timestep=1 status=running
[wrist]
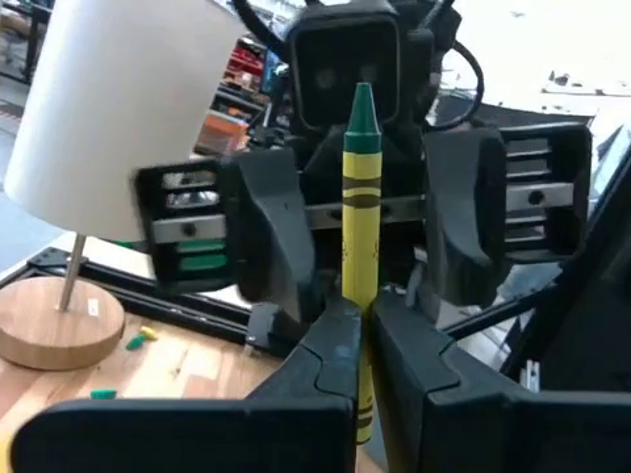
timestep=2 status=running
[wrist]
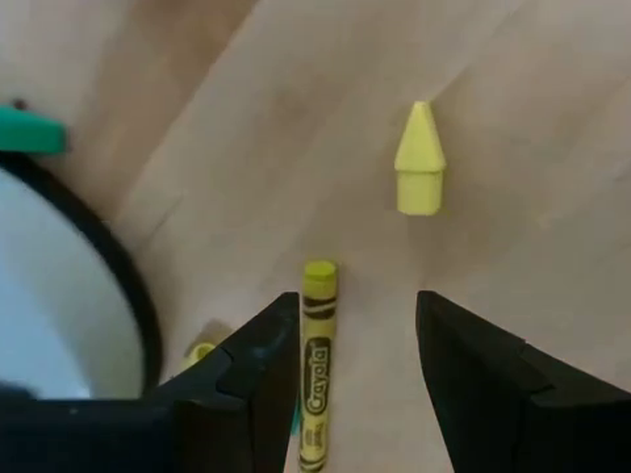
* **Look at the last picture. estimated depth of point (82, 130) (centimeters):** 10.3
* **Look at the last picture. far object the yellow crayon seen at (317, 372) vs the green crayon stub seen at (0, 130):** yellow crayon
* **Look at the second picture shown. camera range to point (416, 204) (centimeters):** 9.4
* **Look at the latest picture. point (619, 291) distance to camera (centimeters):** 10.2
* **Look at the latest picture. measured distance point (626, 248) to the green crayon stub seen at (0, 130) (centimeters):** 14.6
